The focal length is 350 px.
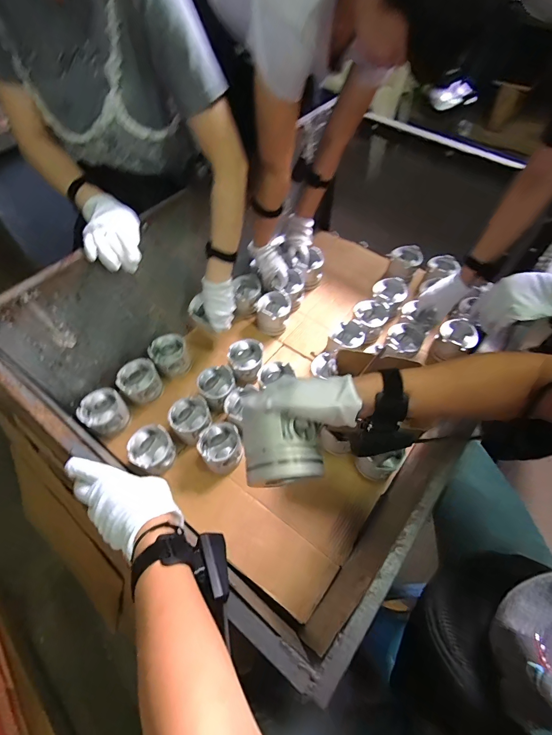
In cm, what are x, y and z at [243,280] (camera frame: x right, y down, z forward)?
(-9.4, -24.7, 103.7)

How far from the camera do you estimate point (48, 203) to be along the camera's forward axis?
1.04 m

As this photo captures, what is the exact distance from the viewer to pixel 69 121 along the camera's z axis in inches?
29.10

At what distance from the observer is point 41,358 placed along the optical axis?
2.323ft

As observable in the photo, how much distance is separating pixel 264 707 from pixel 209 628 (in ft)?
0.88

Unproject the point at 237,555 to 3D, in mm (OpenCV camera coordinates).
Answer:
(-79, 390, 703)

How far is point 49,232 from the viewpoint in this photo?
109.7 cm

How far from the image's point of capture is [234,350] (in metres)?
0.92

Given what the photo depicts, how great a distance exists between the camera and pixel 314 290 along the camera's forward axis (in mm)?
1085

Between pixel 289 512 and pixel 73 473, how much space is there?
0.47m

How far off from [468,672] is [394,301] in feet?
2.86

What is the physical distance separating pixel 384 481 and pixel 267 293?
572mm

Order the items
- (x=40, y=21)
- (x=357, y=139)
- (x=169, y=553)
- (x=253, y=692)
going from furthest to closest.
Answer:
(x=357, y=139), (x=40, y=21), (x=253, y=692), (x=169, y=553)

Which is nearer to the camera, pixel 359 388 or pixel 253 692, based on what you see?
pixel 359 388

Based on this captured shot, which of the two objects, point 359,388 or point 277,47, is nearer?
point 359,388

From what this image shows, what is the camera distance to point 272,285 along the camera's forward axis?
3.386 feet

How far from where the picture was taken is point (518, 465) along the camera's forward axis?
937 mm

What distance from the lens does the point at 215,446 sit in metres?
0.81

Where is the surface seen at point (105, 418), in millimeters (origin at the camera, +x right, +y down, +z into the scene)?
(-389, 121, 806)

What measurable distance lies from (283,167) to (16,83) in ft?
1.74

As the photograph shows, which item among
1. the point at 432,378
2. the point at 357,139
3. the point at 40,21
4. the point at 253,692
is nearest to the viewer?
the point at 432,378

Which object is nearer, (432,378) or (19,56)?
(432,378)

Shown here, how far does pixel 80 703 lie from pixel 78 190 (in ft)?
3.85
